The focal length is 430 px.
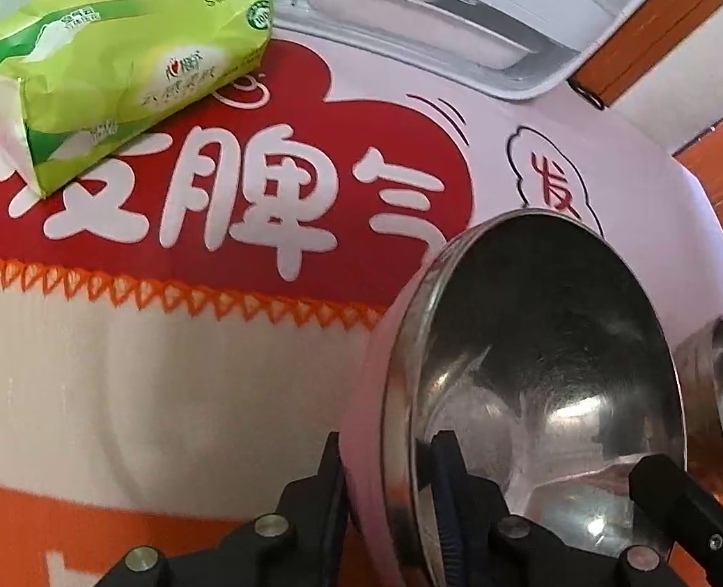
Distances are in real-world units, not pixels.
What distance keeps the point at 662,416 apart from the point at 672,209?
0.35 meters

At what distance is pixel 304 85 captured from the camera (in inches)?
8.33

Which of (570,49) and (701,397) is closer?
(701,397)

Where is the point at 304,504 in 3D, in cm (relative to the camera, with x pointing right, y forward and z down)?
(-1.2, 8.0, 4.3)

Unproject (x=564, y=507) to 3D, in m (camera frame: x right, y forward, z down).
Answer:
(0.071, 0.124, 0.073)

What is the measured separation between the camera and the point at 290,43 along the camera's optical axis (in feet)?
0.74

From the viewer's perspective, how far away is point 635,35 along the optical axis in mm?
319

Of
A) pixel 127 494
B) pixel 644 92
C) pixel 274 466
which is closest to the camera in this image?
pixel 127 494

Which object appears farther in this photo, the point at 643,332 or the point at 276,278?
the point at 276,278

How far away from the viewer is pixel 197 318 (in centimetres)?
13.9

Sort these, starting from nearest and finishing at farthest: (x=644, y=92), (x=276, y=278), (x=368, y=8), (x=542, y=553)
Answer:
(x=542, y=553)
(x=276, y=278)
(x=368, y=8)
(x=644, y=92)

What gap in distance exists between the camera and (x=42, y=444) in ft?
0.33

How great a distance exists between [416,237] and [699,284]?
32.1 cm

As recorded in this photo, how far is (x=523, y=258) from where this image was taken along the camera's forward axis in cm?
12.0

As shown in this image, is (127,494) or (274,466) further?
(274,466)

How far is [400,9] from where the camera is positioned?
0.710 feet

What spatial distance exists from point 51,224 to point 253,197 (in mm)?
83

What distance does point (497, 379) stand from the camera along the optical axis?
0.447ft

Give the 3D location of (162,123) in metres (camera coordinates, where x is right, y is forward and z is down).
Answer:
(-0.090, 0.169, -0.078)

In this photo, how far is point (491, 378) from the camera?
136 millimetres

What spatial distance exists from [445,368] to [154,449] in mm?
94

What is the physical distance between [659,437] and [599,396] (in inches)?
1.11

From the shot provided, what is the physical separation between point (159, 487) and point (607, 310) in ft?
0.51
